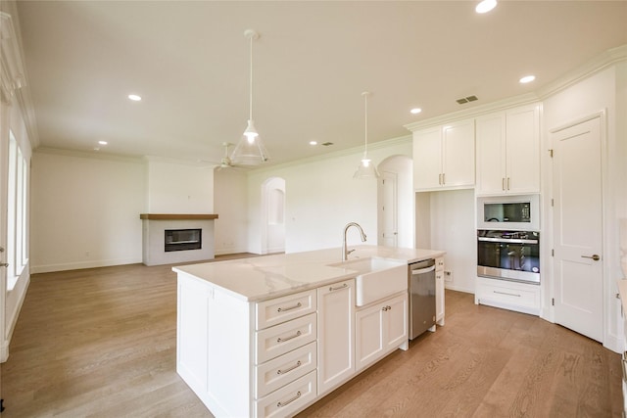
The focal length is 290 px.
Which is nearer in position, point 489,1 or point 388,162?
point 489,1

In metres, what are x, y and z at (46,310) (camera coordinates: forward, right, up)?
(3.87, -3.59, -1.37)

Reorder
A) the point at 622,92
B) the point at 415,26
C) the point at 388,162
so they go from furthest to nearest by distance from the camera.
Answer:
the point at 388,162 > the point at 622,92 > the point at 415,26

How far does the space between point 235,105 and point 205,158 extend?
3848 mm

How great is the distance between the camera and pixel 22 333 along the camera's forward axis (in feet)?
10.3

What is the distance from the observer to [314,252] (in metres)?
3.20

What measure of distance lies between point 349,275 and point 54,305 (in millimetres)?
4471

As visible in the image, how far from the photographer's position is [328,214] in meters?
6.77

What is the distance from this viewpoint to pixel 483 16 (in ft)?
6.95

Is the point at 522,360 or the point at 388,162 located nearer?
the point at 522,360

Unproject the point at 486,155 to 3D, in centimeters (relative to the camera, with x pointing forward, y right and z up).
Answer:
(394, 236, 74)

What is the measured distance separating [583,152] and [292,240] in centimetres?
601

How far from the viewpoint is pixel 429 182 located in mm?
4512

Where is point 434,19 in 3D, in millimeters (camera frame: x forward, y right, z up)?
(2150, 903, 1419)

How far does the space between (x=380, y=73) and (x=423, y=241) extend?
304 centimetres

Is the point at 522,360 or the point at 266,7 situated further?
the point at 522,360

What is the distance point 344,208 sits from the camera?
6363 mm

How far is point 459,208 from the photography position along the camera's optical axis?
480 centimetres

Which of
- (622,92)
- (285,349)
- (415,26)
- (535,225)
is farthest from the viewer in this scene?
(535,225)

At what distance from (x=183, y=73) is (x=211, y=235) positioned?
5.78m

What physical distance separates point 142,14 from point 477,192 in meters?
4.19

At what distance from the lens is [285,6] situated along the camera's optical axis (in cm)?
201

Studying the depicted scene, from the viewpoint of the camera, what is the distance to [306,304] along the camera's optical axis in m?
1.84
